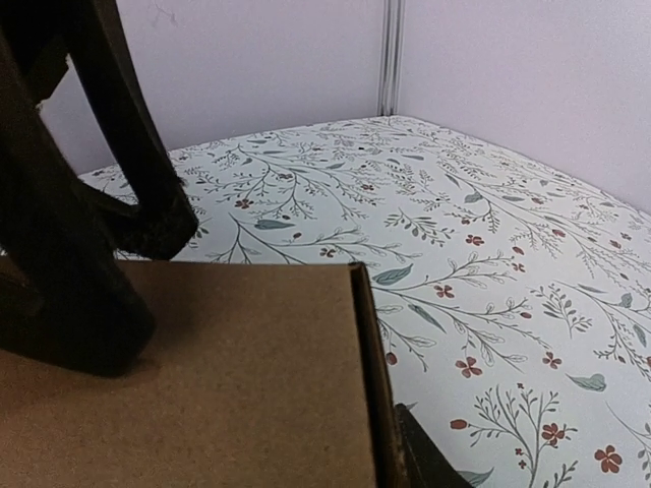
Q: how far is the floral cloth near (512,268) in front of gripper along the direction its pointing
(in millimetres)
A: 144mm or so.
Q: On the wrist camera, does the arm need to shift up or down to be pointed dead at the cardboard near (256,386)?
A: Up from the camera's view.
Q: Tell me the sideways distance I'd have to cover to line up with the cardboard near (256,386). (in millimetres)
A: Estimate: 11mm left.
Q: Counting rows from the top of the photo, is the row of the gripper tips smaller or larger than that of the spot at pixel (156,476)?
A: The row number is smaller for the gripper tips.
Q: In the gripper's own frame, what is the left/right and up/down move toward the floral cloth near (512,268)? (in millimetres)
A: Go 140mm right and 31mm down.
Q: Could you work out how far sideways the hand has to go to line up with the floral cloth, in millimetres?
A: It's 140mm right.
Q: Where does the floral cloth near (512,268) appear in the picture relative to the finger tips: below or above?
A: In the picture, the floral cloth near (512,268) is above the finger tips.
